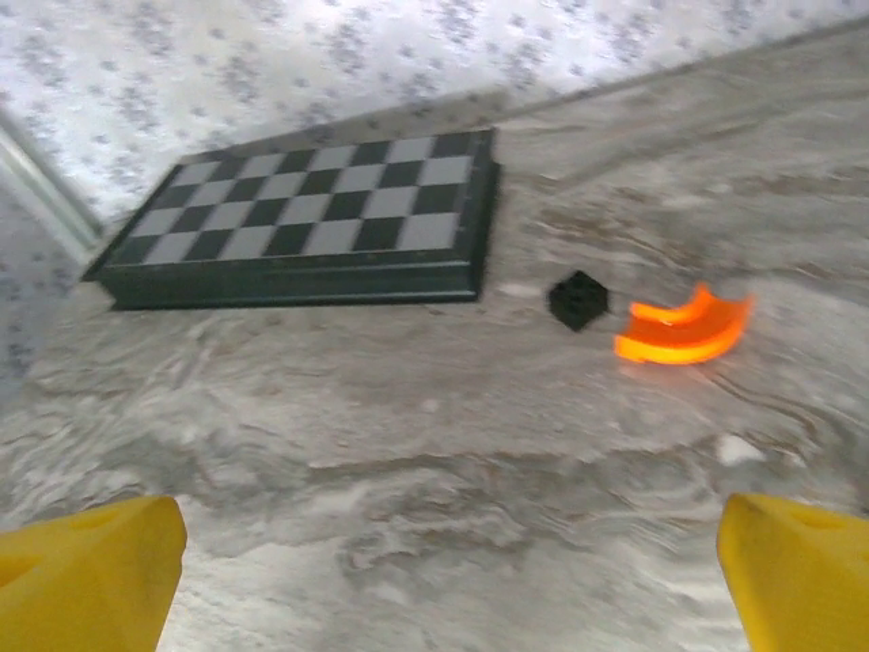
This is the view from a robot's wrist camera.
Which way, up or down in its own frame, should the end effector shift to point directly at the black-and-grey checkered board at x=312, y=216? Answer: Down.
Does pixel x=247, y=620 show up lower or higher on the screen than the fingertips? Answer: Lower.
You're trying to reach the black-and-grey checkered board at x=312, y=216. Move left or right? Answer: left
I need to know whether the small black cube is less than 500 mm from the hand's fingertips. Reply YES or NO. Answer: YES.
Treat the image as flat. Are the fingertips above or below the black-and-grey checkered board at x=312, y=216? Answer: Below.
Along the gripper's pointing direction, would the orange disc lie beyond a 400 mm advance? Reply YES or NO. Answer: NO.
